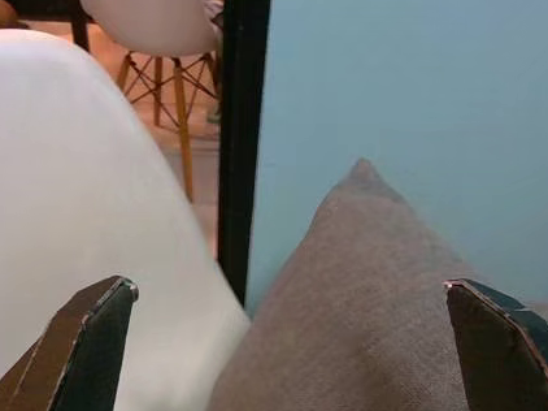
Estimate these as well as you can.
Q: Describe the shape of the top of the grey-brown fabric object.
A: A pointed corner
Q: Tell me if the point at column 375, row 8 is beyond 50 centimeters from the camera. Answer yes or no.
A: No.
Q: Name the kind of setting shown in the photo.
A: Indoor seating area
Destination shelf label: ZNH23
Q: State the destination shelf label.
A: ZNH23
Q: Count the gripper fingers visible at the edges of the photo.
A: There are two gripper fingers.
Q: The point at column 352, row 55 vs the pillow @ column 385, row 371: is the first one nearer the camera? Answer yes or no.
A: No.
